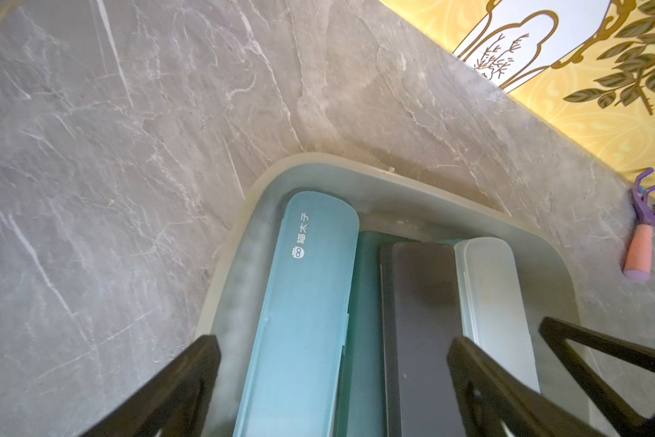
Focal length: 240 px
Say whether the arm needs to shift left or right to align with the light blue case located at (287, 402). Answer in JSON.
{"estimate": "left"}
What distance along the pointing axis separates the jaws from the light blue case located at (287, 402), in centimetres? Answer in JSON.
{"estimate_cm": 4.5}
